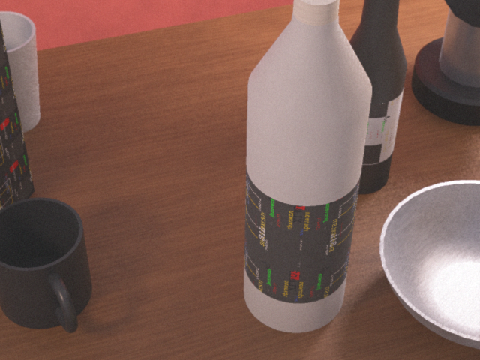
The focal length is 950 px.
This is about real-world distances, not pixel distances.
measured distance the point at column 220, row 101 to the point at column 421, row 202: 271 millimeters.
farther from viewpoint the bottle at pixel column 303, row 170 vs the mug at pixel column 40, row 244: The mug.
distance camera to the point at column 301, row 209: 702 millimeters.
the point at column 421, row 202 depth: 855 millimeters.
far object the point at column 8, row 43 vs the point at column 334, row 247: The point at column 8, row 43.
the point at column 11, row 208 depth estimate: 805 millimeters.
direct distance the mug at pixel column 40, row 244–the bottle at pixel column 303, row 170: 290 millimeters.
the point at column 220, row 101 observed depth: 1024 millimeters.
